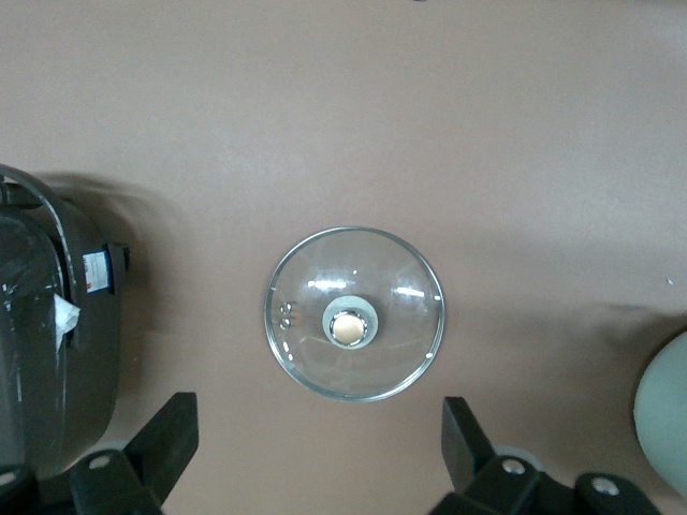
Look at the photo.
### how wide the lid is (centimeters)? Answer in a sentence.
I'd put it at 24.4 cm.

### depth of the lid
I need it in centimeters. Tell me briefly.
Roughly 55.5 cm from the viewpoint.

